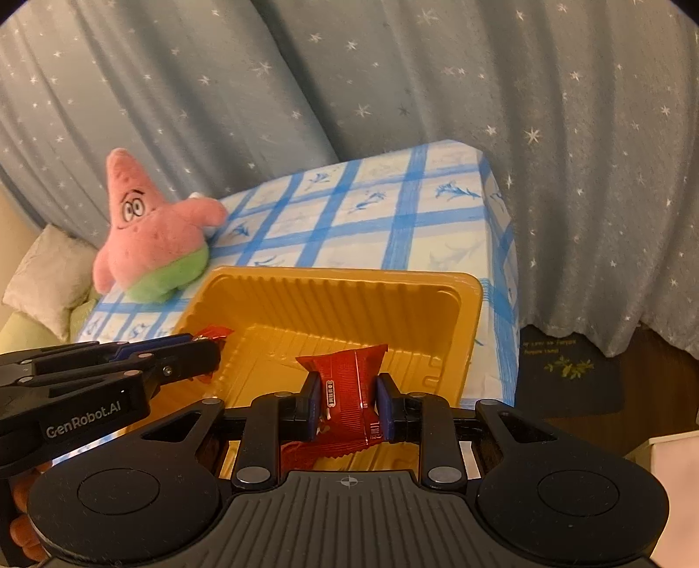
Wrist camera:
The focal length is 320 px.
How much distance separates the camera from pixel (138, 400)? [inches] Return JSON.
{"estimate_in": 4.1}
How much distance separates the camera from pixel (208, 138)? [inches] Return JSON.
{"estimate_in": 26.3}
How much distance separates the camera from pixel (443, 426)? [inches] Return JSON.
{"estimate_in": 3.0}
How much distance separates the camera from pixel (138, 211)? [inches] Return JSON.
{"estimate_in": 15.8}
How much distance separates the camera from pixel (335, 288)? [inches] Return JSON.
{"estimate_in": 9.7}
